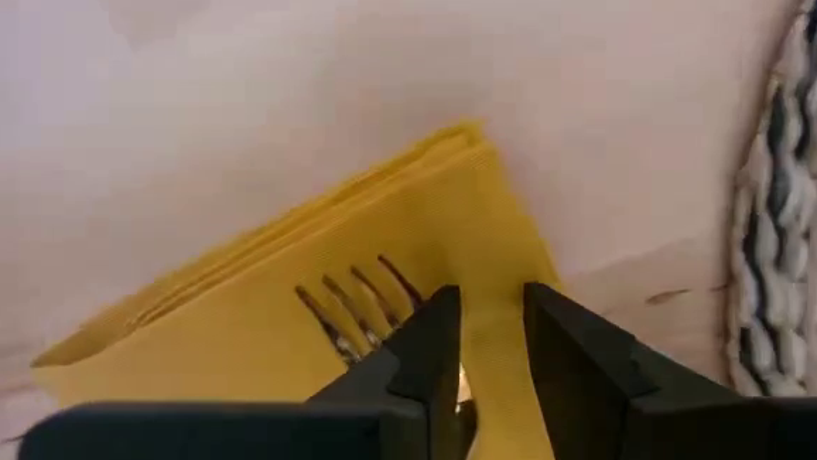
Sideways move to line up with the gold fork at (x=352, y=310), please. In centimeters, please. It comes to 3.5 centimeters left.
